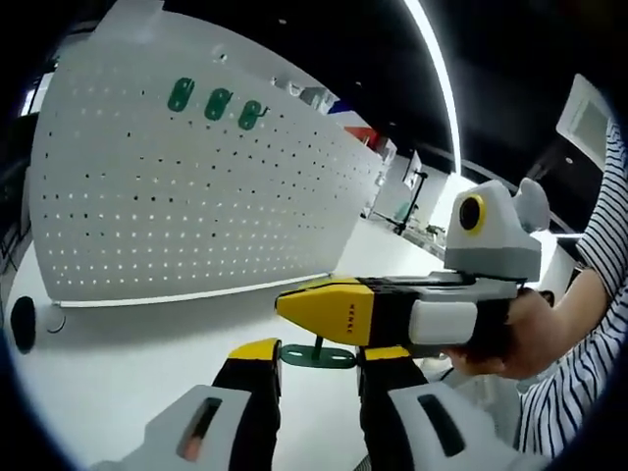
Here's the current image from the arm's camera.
<question>Estimate the distance between the camera and the white pegboard at column 177, row 196.</question>
<answer>227 mm</answer>
<question>please estimate depth for point column 297, row 128</question>
<answer>302 mm</answer>
<question>In terms of distance to the camera, which is greater: point column 442, row 312 or point column 400, row 160?</question>
<answer>point column 400, row 160</answer>
<question>From the camera's viewpoint, is point column 489, row 188 closer in than point column 197, row 345? Yes or no?</question>
<answer>yes</answer>
<question>How far away does point column 355, row 173 sit from the point where this was shot?</question>
<answer>468 mm</answer>
<question>For this image, determine the depth of point column 482, row 175.</question>
<answer>3822 mm</answer>
